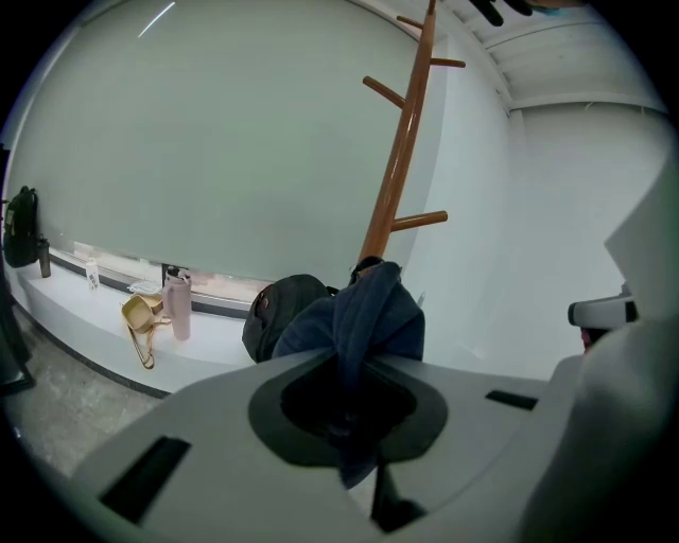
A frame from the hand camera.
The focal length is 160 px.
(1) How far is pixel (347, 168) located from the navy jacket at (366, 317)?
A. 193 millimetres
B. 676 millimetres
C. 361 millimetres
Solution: B.
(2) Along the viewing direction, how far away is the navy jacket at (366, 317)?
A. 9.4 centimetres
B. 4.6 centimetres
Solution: A.
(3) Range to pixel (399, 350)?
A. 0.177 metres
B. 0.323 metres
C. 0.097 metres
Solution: C.
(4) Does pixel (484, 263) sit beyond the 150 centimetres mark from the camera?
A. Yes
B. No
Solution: B.
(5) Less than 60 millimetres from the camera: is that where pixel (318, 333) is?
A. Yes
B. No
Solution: B.
